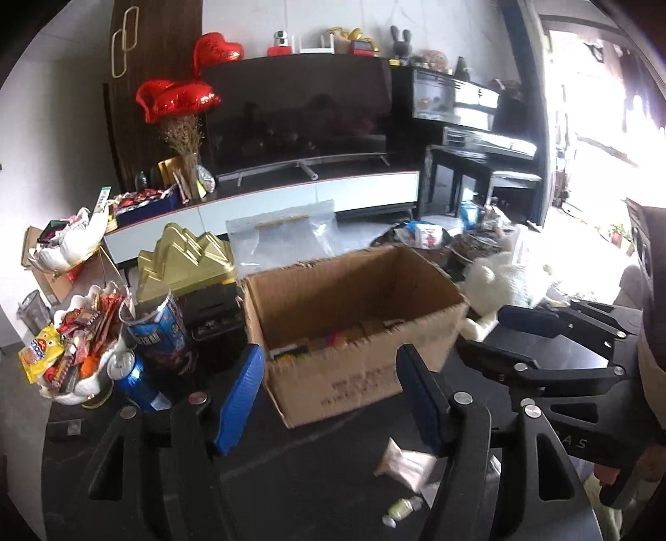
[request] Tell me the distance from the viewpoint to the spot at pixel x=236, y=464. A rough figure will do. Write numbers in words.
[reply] twenty-five centimetres
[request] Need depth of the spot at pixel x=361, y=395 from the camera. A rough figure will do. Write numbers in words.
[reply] twenty-nine centimetres
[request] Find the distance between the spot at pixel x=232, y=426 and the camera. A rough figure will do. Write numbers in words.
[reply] seven centimetres
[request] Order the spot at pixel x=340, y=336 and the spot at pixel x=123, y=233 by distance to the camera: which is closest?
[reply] the spot at pixel x=340, y=336
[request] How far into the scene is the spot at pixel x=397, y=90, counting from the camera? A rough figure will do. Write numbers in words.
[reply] one hundred thirty centimetres
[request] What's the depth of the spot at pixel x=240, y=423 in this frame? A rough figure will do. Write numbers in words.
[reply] eight centimetres
